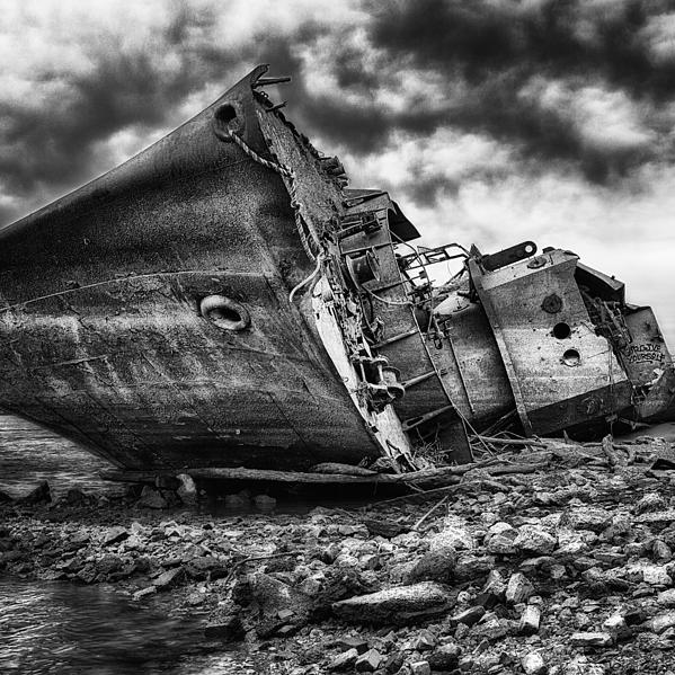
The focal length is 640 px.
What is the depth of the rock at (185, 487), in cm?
719.5
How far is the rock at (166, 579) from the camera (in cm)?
458.6
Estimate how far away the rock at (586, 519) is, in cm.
416.4
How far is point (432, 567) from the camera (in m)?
3.54
